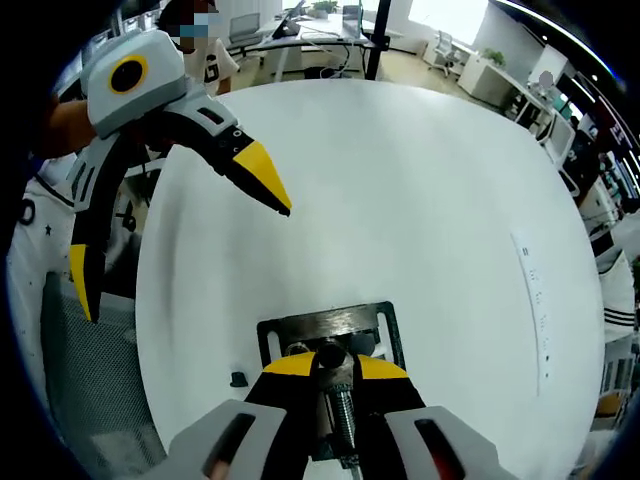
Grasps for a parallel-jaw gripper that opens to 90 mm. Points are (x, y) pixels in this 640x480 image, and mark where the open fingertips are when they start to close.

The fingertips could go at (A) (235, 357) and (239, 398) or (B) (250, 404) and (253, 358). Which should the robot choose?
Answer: A

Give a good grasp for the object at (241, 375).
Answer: [[229, 362], [252, 395]]

